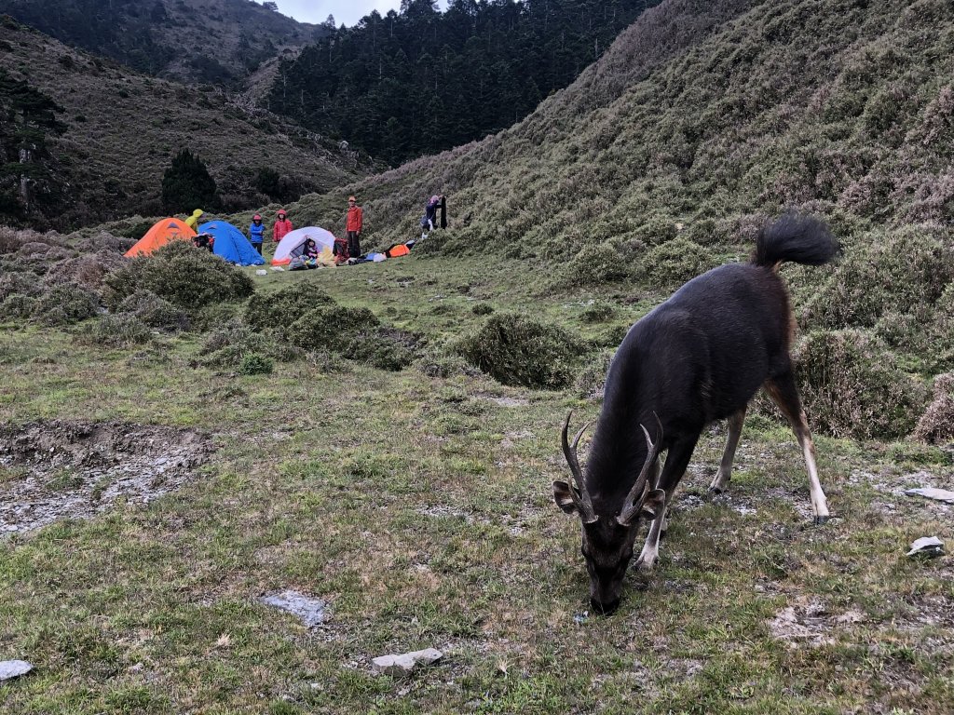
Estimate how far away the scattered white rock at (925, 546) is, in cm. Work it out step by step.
Opposite edges: (906, 553), (944, 550)
True size ≈ 26.4 cm
Apparent size = √((944 − 906)² + (553 − 550)²) = 38 px
Focal length ≈ 630 px
Depth = focal length × true size / apparent size = 630 × 26.4 / 38 = 437.7 cm
